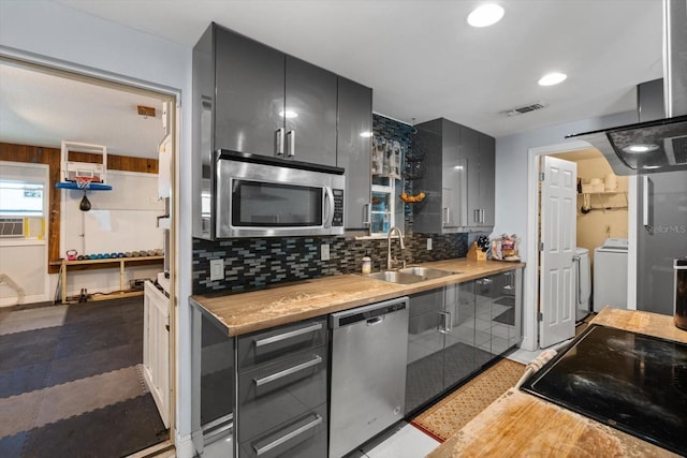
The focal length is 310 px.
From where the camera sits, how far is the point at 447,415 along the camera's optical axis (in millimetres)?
2133

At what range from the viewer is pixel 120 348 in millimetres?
3236

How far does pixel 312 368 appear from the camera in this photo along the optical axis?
4.91 feet

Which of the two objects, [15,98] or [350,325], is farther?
[15,98]

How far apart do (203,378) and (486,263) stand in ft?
9.28

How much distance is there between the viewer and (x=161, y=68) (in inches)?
65.8

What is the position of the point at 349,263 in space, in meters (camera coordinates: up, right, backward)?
(-0.29, 0.05, -2.57)

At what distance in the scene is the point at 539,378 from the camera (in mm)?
956

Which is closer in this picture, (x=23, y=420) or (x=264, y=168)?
(x=264, y=168)

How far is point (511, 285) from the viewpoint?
10.1 ft

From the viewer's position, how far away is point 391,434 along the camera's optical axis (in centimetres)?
194

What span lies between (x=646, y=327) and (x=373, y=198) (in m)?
1.95

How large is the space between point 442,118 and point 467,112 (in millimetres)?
229

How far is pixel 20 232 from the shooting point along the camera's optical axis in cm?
478

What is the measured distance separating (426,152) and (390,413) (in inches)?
88.7

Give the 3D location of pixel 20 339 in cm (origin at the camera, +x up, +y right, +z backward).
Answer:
(-124, -361, -342)

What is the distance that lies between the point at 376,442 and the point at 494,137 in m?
3.25

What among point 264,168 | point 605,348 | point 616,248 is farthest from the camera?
point 616,248

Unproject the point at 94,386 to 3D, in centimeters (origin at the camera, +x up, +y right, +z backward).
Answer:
(-128, -202, -248)

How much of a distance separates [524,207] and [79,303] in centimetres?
654

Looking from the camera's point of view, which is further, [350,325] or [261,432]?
[350,325]

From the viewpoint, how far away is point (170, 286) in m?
1.85

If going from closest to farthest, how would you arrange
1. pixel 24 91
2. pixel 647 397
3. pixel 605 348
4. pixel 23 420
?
pixel 647 397 < pixel 605 348 < pixel 23 420 < pixel 24 91
